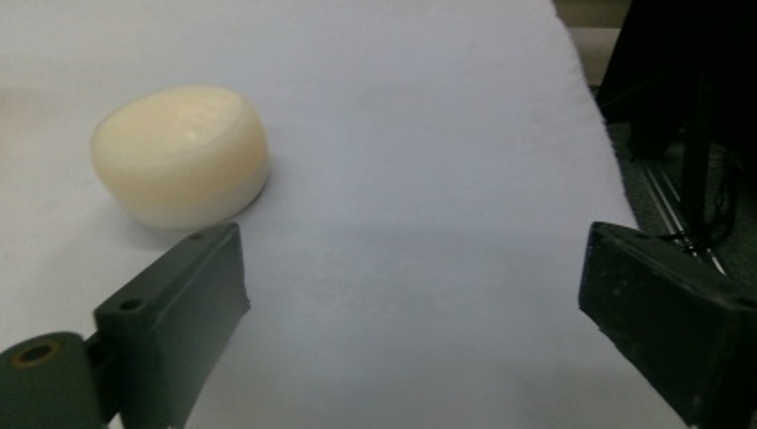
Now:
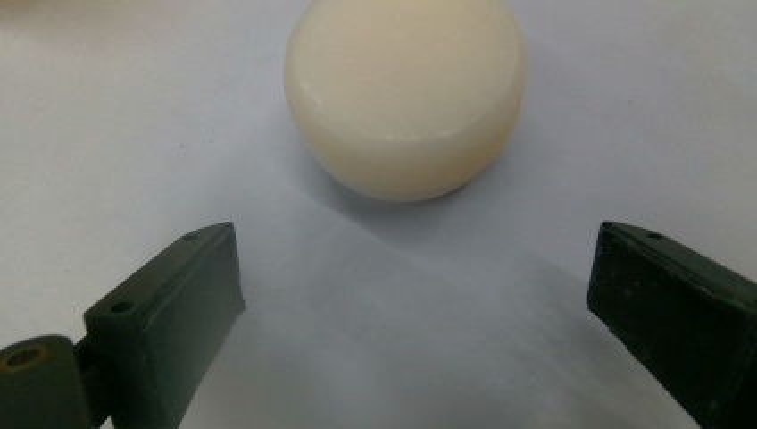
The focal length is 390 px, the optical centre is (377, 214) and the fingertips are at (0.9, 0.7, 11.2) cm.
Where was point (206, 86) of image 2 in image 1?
[30, 210]
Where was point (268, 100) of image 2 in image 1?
[91, 204]
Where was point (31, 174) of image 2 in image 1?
out of view
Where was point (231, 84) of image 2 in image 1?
[55, 203]
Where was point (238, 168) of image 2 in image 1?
[66, 252]
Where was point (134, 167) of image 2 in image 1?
out of view
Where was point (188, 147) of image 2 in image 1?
[13, 255]
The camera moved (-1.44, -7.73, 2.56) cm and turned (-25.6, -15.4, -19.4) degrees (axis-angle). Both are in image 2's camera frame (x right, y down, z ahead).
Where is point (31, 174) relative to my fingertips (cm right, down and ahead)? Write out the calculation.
In image 1: out of view, so can't triangulate
Depth ≈ 13.7 cm
Right of the camera = (x - centre x) · depth / focal length = (31 - 377) · 13.7 / 390 = -12.2 cm
Down from the camera = (y - centre y) · depth / focal length = (174 - 214) · 13.7 / 390 = -1.4 cm
Offset = (right, down, depth) - fingertips = (-12.2, -1.4, 13.7) - (0.9, 0.7, 11.2) = (-13.1, -2.1, 2.5) cm
Between the fingers? no
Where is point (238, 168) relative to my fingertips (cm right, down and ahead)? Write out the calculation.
In image 1: (66, 252)
Lens distortion: small
With the camera's turn undone = (66, 252) rotated by (25.6, 15.4, 19.4) degrees = (220, -4)
Parallax in y = -4 - 168 = -172 px
Pixels from centre = -4 - 214 = -218 px
Depth = (focal length · move down - pixels from centre · move ahead) / parallax = (390 · (-7.73) - (-218) · 2.56) / (-172) = (-3014.7 - (-558.08)) / (-172) = -2456.62 / (-172) = 14.3 cm
Right of the camera = (x - centre x) · depth / focal length = (238 - 377) · 14.3 / 390 = -5.1 cm
Down from the camera = (y - centre y) · depth / focal length = (168 - 214) · 14.3 / 390 = -1.7 cm
Offset = (right, down, depth) - fingertips = (-5.1, -1.7, 14.3) - (0.9, 0.7, 11.2) = (-6.0, -2.4, 3.1) cm
Between the fingers? no
